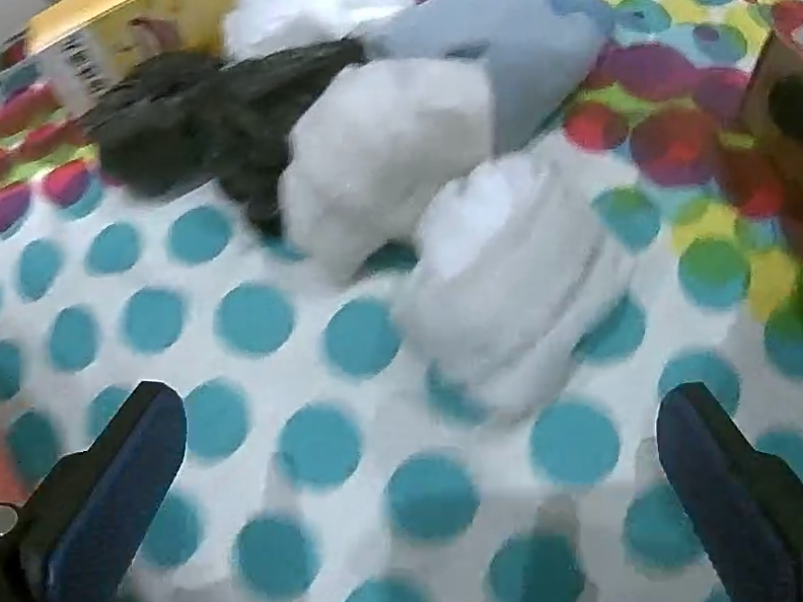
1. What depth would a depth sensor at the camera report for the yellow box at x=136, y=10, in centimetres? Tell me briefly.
Close to 21.2 cm.
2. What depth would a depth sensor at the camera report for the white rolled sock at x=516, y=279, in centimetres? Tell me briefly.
Approximately 13.8 cm.
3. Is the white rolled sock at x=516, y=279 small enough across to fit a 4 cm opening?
No
